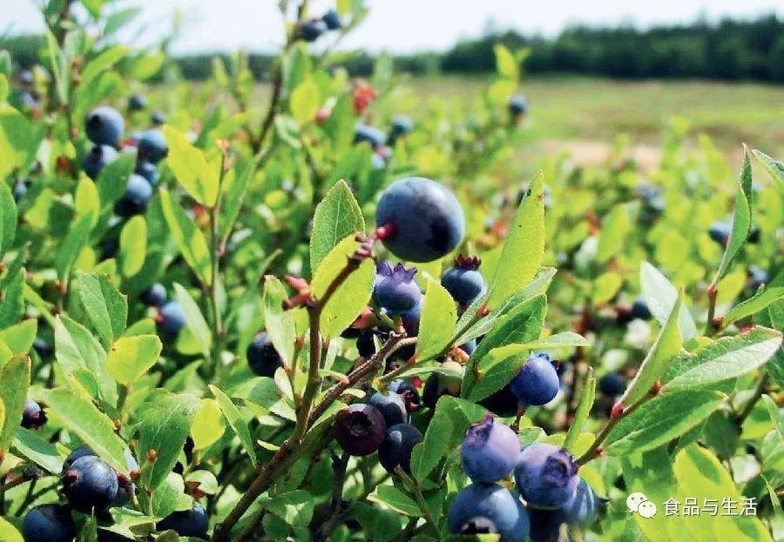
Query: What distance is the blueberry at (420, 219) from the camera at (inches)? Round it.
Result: 5 inches
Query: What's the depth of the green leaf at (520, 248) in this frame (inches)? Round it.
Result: 6 inches
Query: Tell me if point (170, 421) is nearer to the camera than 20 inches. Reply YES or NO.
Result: YES
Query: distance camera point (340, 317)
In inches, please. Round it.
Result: 6 inches
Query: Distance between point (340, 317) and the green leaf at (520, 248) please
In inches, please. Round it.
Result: 1 inch
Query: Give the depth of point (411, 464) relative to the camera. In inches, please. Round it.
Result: 6 inches
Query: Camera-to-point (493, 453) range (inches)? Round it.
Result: 6 inches
